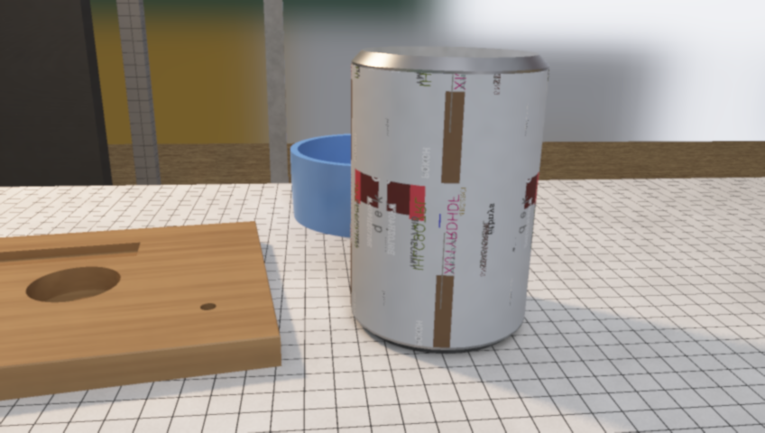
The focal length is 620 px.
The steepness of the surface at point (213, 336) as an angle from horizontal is 0 degrees.
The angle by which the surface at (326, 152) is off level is 90 degrees.
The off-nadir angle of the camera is 72 degrees.
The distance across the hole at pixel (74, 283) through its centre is 4 centimeters.
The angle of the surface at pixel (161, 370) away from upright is 0 degrees.
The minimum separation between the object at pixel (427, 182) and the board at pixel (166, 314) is 3 centimeters.
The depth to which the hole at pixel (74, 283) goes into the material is 1 centimeter.
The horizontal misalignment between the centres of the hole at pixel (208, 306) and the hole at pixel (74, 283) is 6 centimeters.
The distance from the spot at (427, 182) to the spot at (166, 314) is 11 centimeters.
